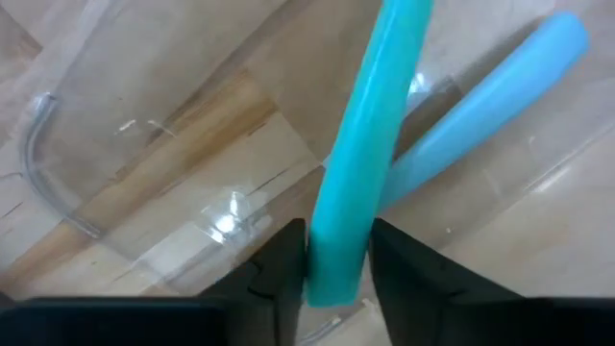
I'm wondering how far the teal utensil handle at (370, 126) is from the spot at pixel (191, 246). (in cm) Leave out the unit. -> 8.8
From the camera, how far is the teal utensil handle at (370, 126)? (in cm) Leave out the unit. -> 8.5
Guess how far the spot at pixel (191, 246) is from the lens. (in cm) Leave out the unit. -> 12.7
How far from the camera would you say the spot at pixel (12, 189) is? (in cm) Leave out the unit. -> 11.8
